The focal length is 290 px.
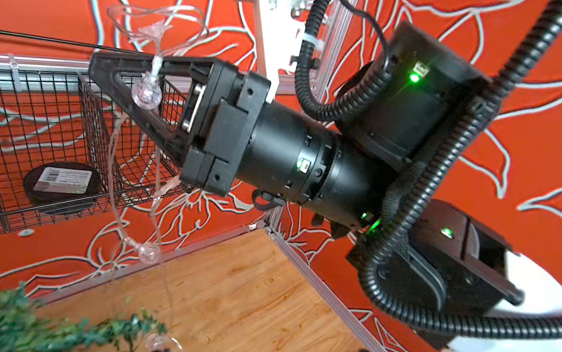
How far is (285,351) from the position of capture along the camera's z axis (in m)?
0.564

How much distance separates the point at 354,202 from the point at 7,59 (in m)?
0.412

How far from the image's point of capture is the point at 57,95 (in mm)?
389

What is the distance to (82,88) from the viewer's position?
38.2cm

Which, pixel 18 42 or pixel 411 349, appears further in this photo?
pixel 411 349

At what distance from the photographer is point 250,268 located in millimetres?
711

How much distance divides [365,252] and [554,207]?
0.464 meters

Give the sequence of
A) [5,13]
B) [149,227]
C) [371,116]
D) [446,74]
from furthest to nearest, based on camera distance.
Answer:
[149,227], [5,13], [371,116], [446,74]

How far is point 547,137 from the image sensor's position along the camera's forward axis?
45.8 centimetres

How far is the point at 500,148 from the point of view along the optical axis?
1.635 feet

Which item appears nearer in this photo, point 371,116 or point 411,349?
point 371,116

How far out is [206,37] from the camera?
0.496 metres

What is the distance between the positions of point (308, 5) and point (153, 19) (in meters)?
0.319

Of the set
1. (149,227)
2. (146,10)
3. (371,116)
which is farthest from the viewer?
(149,227)

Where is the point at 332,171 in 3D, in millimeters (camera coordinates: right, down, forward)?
(29, -2, 173)

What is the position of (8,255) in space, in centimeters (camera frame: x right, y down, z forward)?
(-44.8, 12.3, 44.9)

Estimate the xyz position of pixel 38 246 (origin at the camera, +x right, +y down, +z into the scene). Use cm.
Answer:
(-42.0, 11.5, 47.6)

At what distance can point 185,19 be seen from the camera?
45.8cm

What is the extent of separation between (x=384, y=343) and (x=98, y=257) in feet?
2.211

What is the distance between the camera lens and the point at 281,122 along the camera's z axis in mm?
169

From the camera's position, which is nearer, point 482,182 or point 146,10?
point 146,10

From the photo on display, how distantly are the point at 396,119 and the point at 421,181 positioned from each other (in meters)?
0.035

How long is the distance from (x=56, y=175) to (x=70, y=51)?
0.500 feet
